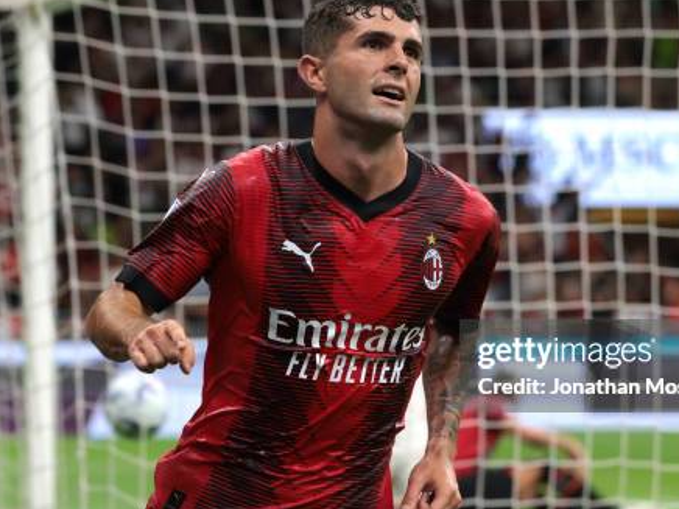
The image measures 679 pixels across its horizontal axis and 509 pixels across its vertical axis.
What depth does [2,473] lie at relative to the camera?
750 inches

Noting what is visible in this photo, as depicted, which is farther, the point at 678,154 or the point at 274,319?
the point at 678,154

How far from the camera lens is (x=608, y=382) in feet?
38.8

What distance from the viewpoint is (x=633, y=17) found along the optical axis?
129 ft

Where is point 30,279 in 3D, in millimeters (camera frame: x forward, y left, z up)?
(16344, 1510, -122)

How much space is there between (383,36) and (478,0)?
32.6 m

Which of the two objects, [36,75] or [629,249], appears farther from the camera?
[629,249]

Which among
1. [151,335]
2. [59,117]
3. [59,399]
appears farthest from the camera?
[59,399]

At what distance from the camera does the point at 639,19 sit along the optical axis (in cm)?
3760

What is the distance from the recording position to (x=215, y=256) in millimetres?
7046

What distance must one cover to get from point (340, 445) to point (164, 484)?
0.39 meters

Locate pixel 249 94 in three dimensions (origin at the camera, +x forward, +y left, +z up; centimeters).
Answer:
(3645, 98, 175)

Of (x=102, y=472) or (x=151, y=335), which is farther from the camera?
(x=102, y=472)

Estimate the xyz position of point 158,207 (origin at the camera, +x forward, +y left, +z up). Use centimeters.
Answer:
(3299, 179, 46)

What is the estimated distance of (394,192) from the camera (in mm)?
7269

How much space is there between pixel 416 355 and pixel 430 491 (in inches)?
12.3

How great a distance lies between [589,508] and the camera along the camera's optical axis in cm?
1744

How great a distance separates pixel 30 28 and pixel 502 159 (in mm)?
7609

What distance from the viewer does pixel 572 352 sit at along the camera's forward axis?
1237 cm

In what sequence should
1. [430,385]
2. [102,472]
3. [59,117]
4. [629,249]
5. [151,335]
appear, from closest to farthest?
[151,335] → [430,385] → [59,117] → [102,472] → [629,249]

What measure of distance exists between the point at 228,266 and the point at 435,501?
70cm

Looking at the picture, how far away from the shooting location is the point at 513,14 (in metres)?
38.8

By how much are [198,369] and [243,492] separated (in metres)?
12.2
